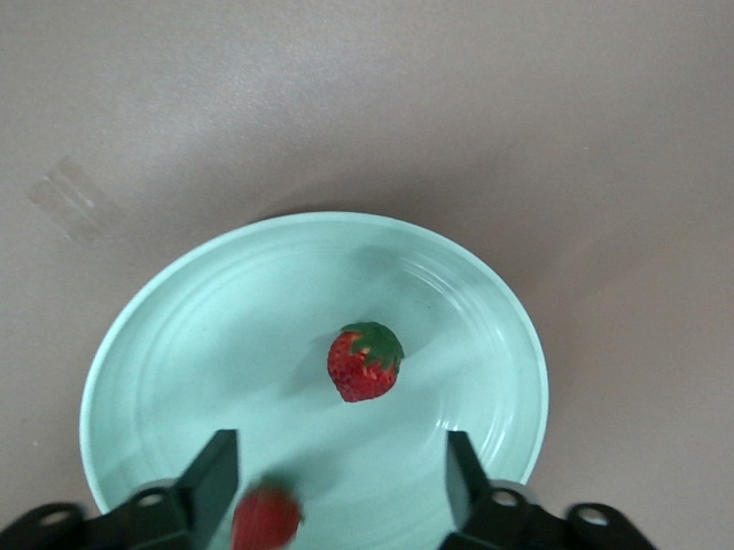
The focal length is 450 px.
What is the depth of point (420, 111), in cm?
18.5
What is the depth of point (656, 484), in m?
0.263
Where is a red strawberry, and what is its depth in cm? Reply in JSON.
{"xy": [365, 354], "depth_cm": 18.1}
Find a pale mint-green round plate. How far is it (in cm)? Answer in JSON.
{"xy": [218, 346], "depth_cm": 19.5}
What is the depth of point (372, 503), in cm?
22.9
